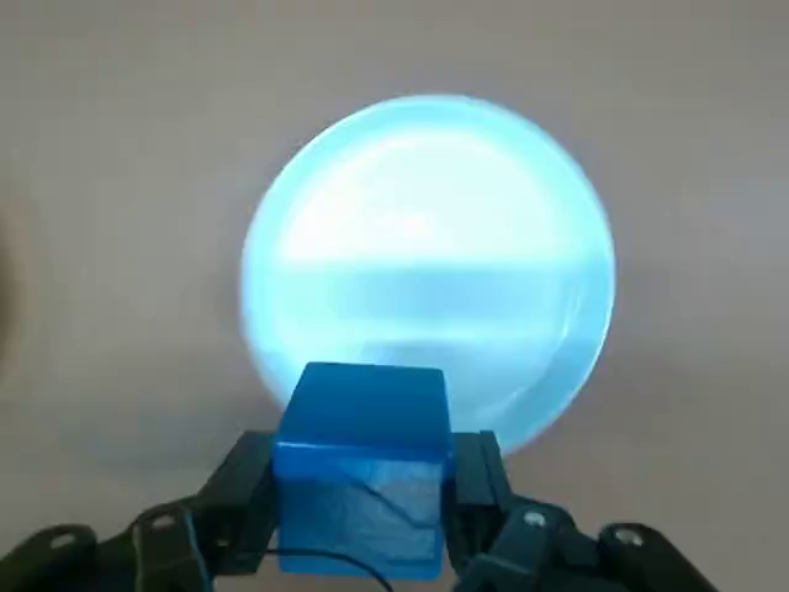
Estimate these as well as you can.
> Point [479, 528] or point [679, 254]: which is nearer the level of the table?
point [679, 254]
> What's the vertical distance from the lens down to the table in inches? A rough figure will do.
10
